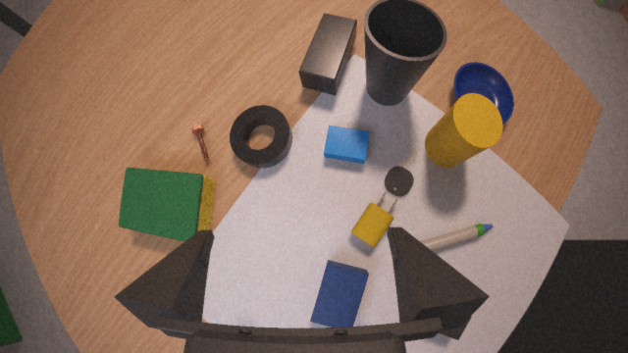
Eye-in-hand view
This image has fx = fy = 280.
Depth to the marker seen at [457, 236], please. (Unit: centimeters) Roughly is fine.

Looks like 24 cm.

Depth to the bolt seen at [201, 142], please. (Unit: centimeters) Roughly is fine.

Looks like 28 cm.

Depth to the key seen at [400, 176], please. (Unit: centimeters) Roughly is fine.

Looks like 27 cm.

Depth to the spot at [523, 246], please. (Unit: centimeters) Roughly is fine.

Looks like 25 cm.

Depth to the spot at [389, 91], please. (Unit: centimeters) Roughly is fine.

Looks like 24 cm.

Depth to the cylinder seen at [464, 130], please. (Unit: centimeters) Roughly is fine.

Looks like 19 cm.

